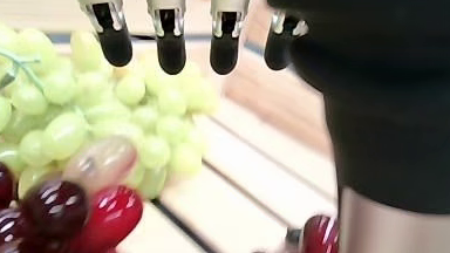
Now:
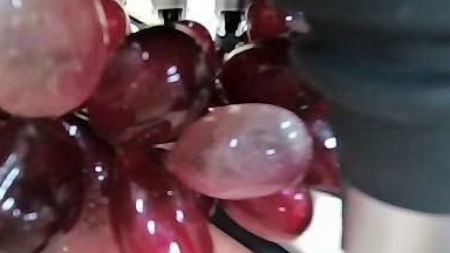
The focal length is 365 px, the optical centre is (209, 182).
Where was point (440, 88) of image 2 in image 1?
on the gripper
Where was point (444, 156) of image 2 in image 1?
on the gripper
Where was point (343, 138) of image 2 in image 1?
on the gripper
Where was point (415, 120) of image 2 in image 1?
on the gripper
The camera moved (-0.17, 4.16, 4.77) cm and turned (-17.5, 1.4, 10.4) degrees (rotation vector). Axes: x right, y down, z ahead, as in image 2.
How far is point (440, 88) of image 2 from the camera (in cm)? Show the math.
Same point in image 1: it moves with the camera, so can't triangulate
Depth: about 5.1 cm
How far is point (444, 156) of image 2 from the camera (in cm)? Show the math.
Same point in image 1: it moves with the camera, so can't triangulate
Depth: about 5.7 cm
